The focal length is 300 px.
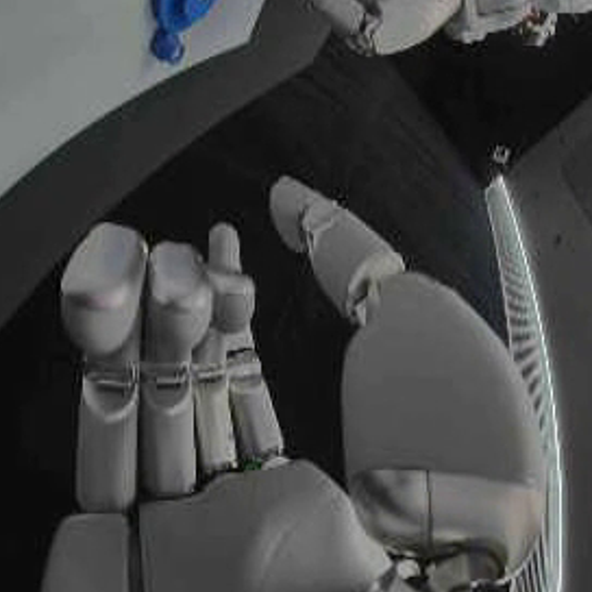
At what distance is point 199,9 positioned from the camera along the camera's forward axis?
154 mm

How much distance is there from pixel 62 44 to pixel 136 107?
0.367 feet

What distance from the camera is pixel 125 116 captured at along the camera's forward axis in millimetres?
197

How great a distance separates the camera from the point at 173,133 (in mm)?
295

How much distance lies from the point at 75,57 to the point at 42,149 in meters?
0.051

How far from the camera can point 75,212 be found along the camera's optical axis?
0.203m

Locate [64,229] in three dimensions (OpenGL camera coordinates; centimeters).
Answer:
(-20.1, 4.6, -20.0)

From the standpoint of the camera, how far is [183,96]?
26.4 cm

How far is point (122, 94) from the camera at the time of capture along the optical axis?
16.9 cm

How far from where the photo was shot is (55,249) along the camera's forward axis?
200 mm

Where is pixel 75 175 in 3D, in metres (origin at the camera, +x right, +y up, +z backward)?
(-0.171, 0.075, -0.178)

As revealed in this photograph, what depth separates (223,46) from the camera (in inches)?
10.05

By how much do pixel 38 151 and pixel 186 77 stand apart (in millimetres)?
164

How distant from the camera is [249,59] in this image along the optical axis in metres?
0.346

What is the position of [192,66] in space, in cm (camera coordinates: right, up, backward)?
(-10.0, 18.0, -23.8)
